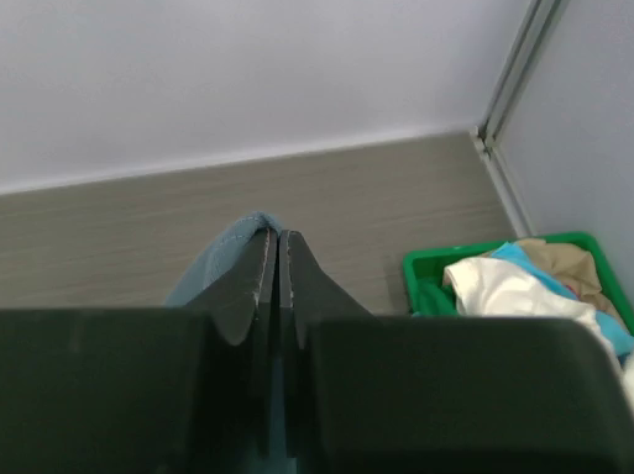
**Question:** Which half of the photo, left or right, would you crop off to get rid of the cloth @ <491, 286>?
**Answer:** right

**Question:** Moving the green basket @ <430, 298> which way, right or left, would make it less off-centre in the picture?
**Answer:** left

